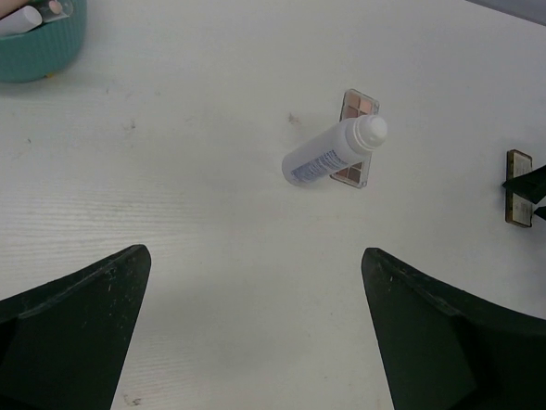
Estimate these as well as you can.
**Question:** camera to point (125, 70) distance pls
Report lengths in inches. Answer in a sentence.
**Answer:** In camera coordinates, point (125, 70) has a depth of 15.1 in.

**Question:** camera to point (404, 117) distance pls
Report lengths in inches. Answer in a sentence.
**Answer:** In camera coordinates, point (404, 117) has a depth of 21.2 in.

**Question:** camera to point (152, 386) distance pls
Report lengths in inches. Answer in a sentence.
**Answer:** In camera coordinates, point (152, 386) has a depth of 13.7 in.

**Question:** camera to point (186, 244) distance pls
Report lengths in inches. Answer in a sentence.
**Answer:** In camera coordinates, point (186, 244) has a depth of 15.1 in.

